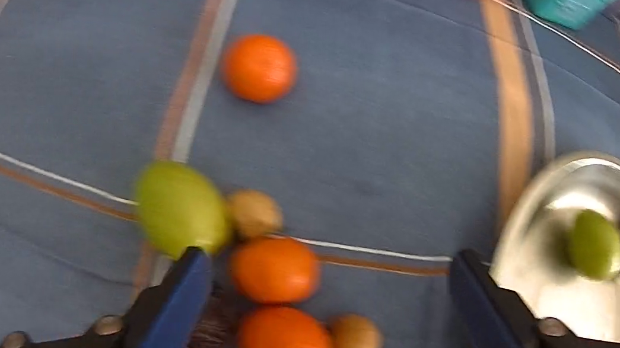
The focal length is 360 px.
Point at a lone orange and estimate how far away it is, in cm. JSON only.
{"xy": [259, 67], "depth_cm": 17.6}
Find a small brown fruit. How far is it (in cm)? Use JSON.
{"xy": [356, 340], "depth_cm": 14.5}
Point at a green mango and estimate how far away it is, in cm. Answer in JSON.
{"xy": [181, 210], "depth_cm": 13.9}
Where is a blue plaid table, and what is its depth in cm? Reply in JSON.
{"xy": [53, 44], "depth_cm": 18.0}
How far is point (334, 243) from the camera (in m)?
0.178
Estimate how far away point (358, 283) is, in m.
0.173
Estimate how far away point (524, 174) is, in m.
0.211
